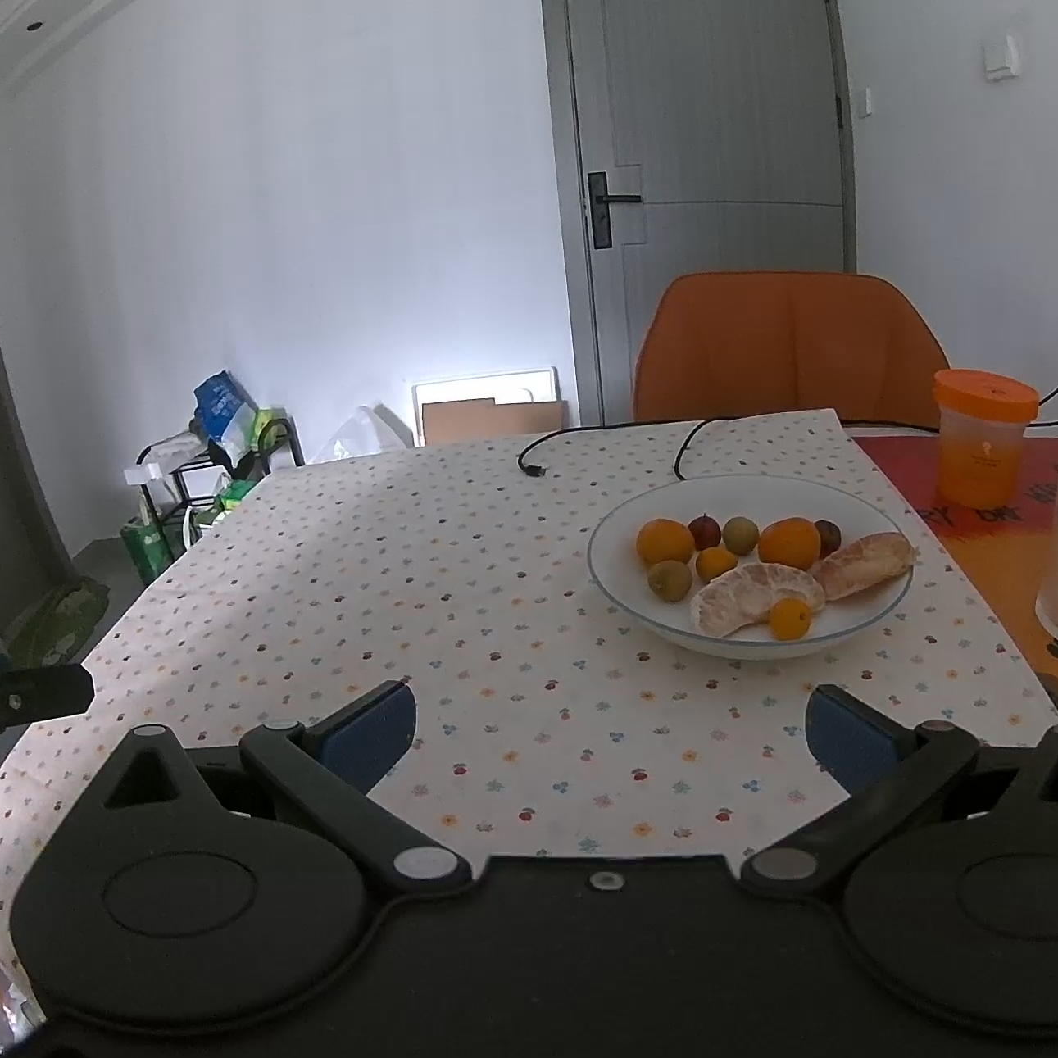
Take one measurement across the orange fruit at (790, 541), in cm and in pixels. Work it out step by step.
Actual size ~ 4.2 cm
Edge pixels: (760, 536), (821, 548)
Size in pixels = sqrt((821 - 760)**2 + (548 - 536)**2) = 62 px
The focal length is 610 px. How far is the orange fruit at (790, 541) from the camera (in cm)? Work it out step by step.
Distance from the camera = focal length * actual size / size in pixels = 610 * 4.2 / 62 = 41.3 cm
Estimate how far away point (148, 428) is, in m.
1.892
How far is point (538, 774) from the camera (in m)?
0.283
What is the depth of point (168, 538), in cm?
185.6
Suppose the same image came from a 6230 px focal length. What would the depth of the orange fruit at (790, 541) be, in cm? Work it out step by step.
Distance from the camera = focal length * actual size / size in pixels = 6230 * 4.2 / 62 = 422.0 cm
